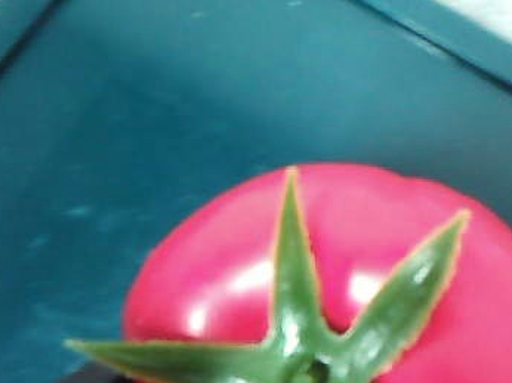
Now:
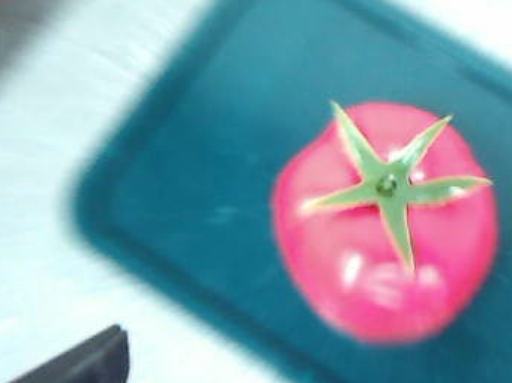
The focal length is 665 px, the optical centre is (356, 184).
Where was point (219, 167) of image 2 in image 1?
[51, 236]
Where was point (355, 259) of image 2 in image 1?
out of view
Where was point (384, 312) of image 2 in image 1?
out of view
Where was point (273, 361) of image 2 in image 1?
out of view
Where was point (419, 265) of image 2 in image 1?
out of view
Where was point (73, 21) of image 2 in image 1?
out of view
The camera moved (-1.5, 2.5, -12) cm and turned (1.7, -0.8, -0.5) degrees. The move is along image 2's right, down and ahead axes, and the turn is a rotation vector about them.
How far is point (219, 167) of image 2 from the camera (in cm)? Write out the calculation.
Match in image 1: (51, 236)
Lens distortion: small
Without the rotation = (51, 236) rotated by (-1.7, 0.8, 0.5) degrees = (61, 253)
Disparity in x = 61 - 219 = -158 px
Pixels from centre = 61 - 356 = -295 px
Depth = (focal length * move right - pixels from centre * move ahead) / disparity = (665 * (-1.5) - (-295) * (-12)) / (-158) = (-997.5 - 3540) / (-158) = -4537.5 / (-158) = 28.7 cm
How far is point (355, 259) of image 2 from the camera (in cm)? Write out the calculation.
Match in image 1: out of view, so can't triangulate
Estimated depth ~ 21.1 cm
